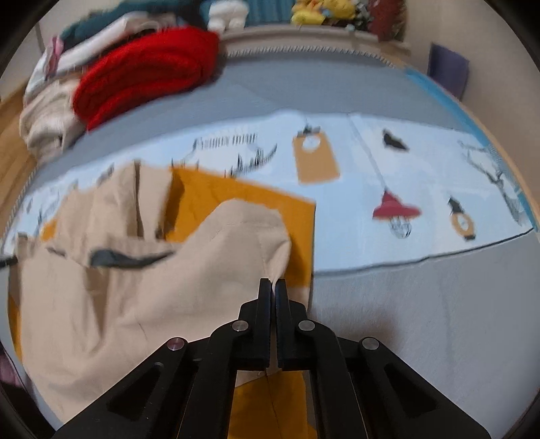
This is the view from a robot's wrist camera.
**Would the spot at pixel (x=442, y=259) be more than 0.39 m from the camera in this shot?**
no

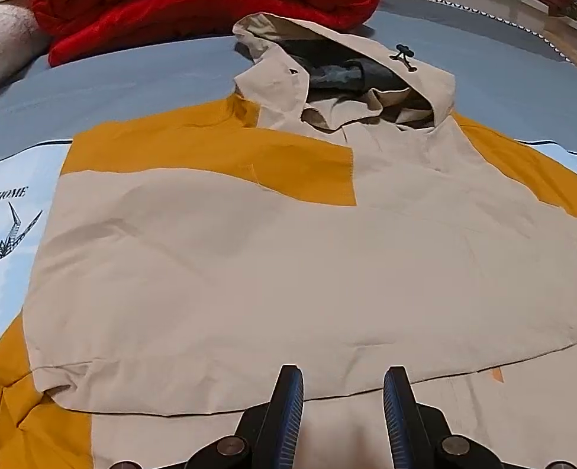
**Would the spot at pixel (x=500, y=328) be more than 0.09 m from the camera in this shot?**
yes

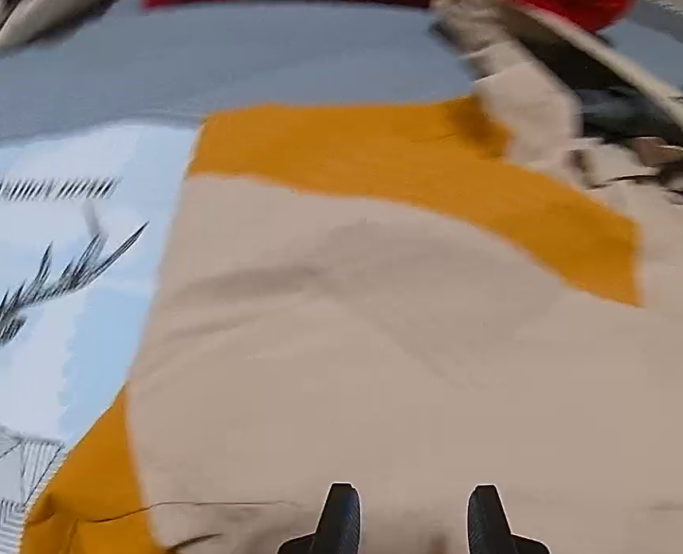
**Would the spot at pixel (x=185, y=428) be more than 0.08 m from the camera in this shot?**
yes

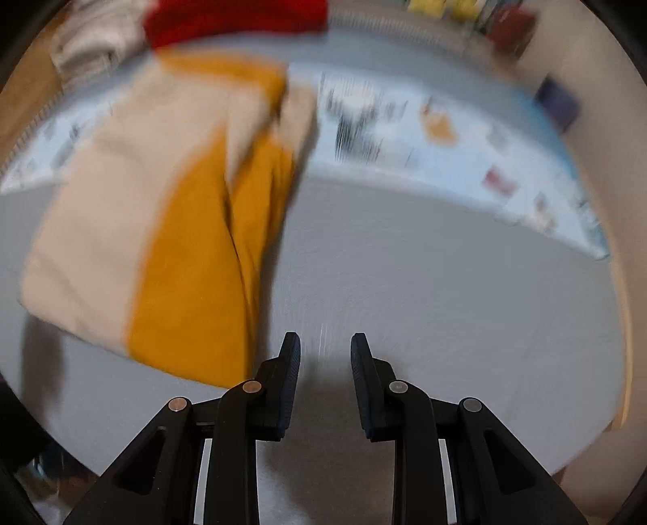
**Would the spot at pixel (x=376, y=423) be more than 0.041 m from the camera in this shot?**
yes

